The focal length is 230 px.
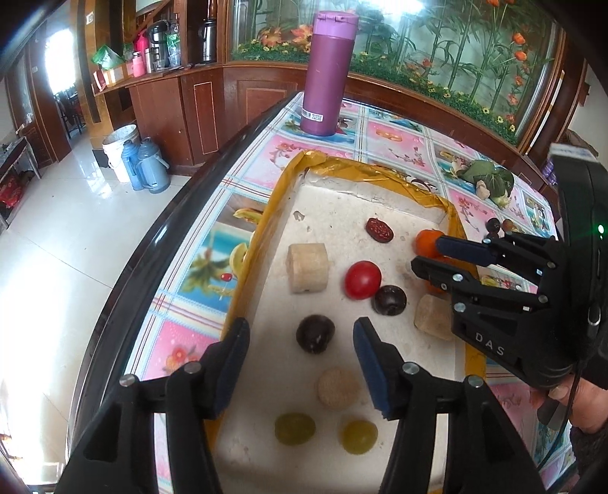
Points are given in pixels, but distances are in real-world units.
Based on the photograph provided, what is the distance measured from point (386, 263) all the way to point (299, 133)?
25.6 cm

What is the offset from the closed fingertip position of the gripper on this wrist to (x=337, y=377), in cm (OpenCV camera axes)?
(2.5, 4.1, 0.8)

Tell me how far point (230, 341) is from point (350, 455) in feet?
0.399

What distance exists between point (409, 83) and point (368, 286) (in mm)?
1220

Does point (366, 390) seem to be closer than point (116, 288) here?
Yes

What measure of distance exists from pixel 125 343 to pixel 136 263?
0.271 feet

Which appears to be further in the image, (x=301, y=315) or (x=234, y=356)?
(x=301, y=315)

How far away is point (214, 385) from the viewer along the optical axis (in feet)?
0.229

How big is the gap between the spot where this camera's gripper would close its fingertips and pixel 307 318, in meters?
0.028

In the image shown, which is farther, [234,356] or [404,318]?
[404,318]

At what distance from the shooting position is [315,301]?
0.182 m

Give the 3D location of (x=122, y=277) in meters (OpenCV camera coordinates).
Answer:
(-0.171, 0.015, 0.178)

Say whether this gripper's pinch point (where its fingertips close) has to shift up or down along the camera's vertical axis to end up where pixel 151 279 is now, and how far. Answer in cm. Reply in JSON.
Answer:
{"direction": "up", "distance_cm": 1.9}

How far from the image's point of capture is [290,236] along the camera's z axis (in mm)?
211

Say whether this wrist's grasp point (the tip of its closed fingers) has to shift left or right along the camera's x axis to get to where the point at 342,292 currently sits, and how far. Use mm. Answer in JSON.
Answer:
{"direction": "right", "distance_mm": 35}

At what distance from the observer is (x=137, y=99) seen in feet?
2.873

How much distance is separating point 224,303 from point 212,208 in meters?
0.103

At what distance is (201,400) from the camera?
2.48 inches

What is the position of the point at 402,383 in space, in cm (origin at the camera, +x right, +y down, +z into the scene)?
(3.7, 4.4, 7.0)

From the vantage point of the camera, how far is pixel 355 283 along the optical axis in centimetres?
17.3

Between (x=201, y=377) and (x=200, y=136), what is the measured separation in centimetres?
145.7

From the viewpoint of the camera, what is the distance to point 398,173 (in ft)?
1.000

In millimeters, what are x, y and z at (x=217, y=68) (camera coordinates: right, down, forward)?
(-437, -1021, 858)

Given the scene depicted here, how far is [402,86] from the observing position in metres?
0.836

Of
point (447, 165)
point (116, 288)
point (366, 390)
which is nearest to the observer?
point (366, 390)

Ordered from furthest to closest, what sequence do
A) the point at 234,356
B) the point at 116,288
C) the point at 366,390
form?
the point at 116,288 → the point at 366,390 → the point at 234,356

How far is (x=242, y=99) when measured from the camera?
1.036m
